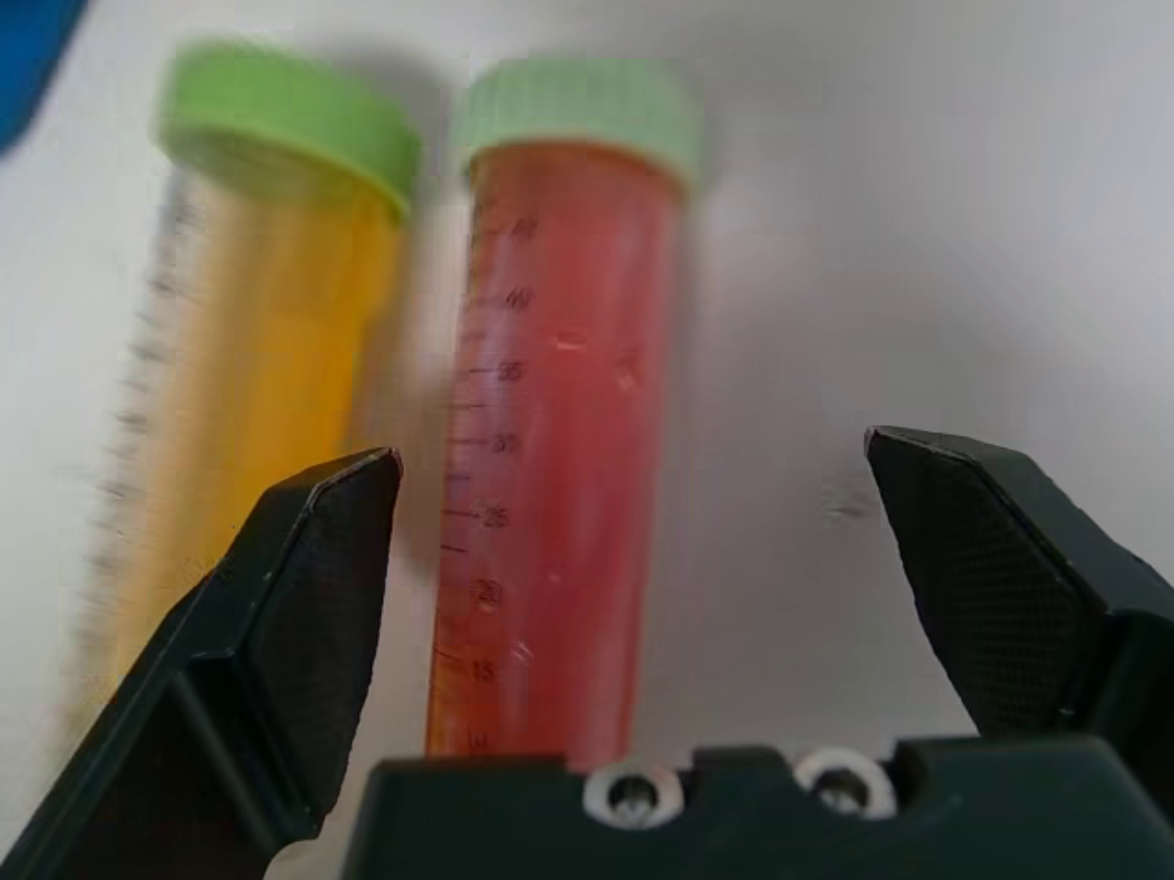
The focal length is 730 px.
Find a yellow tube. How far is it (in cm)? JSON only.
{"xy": [257, 369], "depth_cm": 10.4}
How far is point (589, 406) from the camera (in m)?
0.095
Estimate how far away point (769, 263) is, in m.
0.117
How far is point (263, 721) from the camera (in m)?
0.064
